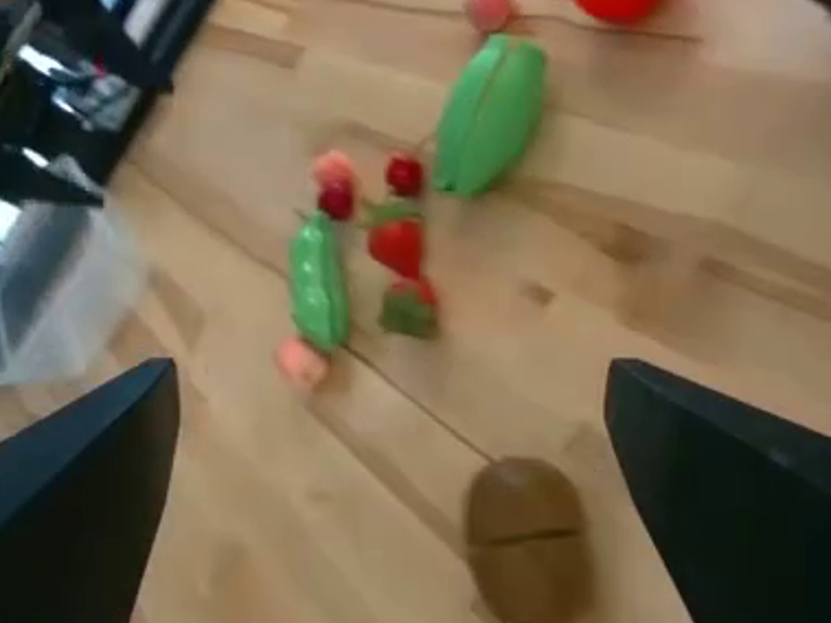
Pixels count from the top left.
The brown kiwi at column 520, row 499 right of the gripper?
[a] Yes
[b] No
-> [a]
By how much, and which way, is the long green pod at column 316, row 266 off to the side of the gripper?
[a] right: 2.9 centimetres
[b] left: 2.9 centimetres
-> [b]
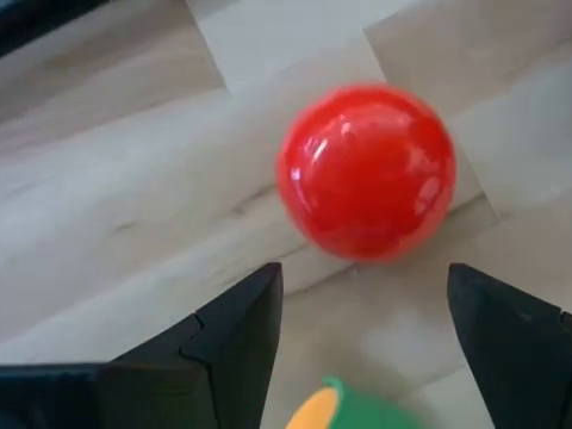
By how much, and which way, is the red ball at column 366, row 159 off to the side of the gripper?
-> Left: 0.3 centimetres
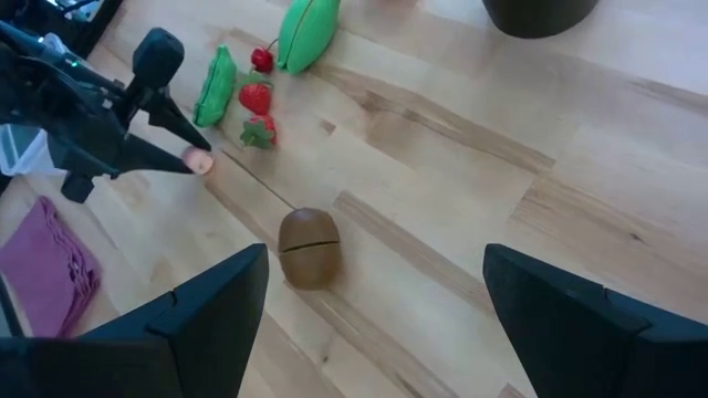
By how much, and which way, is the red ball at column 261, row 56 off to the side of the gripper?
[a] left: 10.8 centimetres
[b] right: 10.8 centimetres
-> [a]
